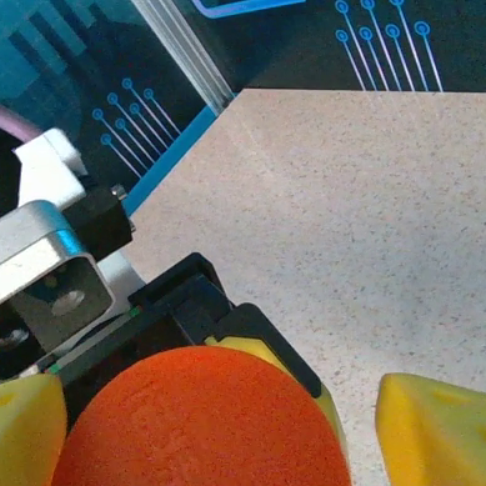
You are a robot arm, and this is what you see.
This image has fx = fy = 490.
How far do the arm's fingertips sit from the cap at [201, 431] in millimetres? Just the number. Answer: 10
